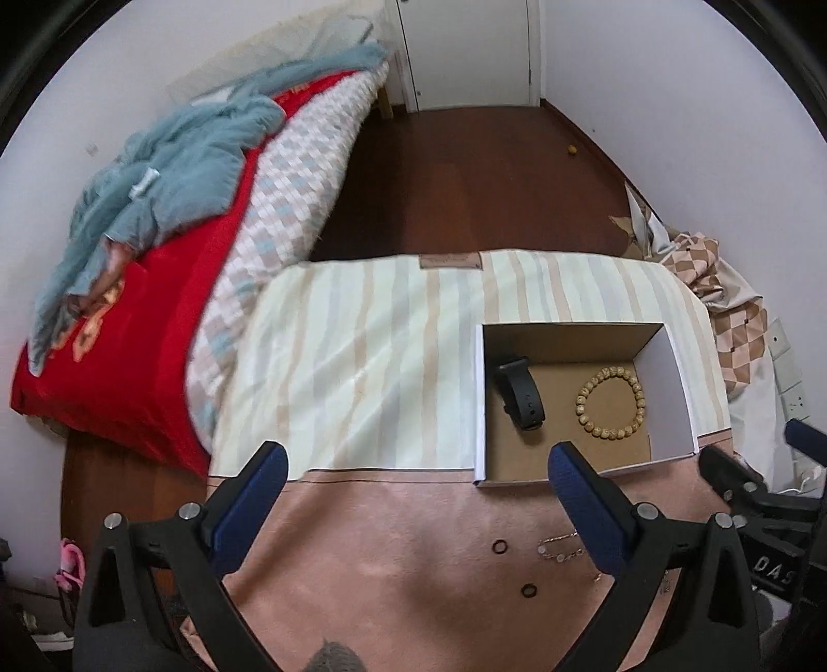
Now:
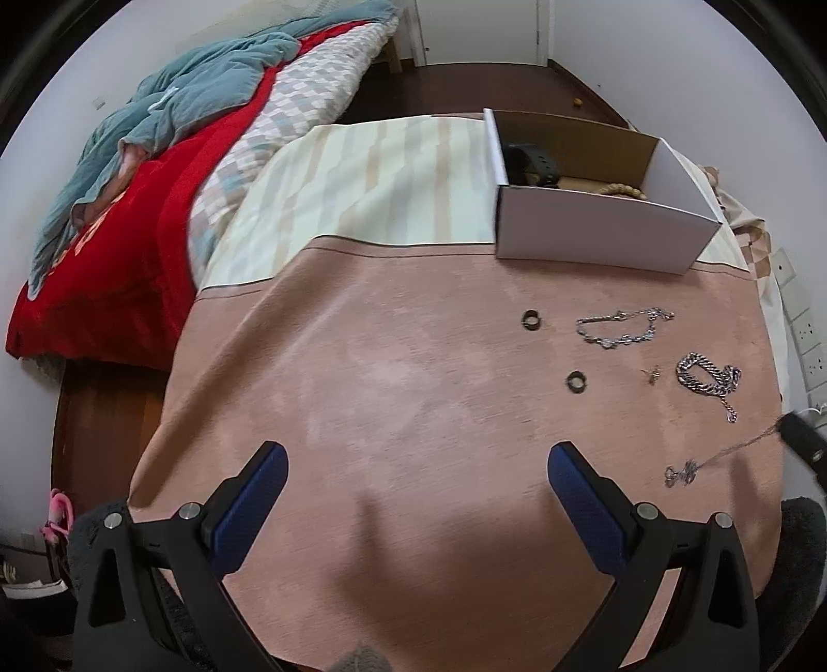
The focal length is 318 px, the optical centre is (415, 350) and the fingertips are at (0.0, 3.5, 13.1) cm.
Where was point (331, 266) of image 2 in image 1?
[328, 497]
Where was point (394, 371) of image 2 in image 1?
[389, 584]
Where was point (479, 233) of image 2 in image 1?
[462, 457]
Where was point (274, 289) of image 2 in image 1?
[281, 516]
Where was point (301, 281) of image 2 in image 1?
[303, 513]
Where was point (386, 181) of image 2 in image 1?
[374, 392]
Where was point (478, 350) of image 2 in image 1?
[454, 571]
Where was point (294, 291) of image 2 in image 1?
[298, 519]
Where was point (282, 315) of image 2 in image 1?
[291, 537]
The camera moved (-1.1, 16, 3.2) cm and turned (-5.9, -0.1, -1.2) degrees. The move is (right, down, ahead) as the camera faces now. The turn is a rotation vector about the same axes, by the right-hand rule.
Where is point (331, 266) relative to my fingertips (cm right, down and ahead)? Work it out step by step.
In image 1: (328, 497)
Lens distortion: too large to triangulate
Estimated depth ≈ 22.7 cm
Right of the camera ≈ -6.4 cm
Down from the camera ≈ -6.3 cm
From the fingertips = (right, down, depth) - fingertips = (-6.4, -6.3, 22.7) - (0.0, 3.5, 13.1) = (-6.4, -9.8, 9.6) cm
Would closing now pinch that exact spot? no
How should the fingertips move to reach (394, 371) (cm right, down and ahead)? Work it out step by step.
In image 1: (389, 584)
Lens distortion: too large to triangulate
Estimated depth ≈ 20.2 cm
Right of the camera = (x - centre x) · depth / focal length = (394 - 415) · 20.2 / 318 = -1.3 cm
Down from the camera = (y - centre y) · depth / focal length = (371 - 350) · 20.2 / 318 = 1.3 cm
From the fingertips = (right, down, depth) - fingertips = (-1.3, 1.3, 20.2) - (0.0, 3.5, 13.1) = (-1.3, -2.2, 7.1) cm
Would closing now pinch that exact spot? no
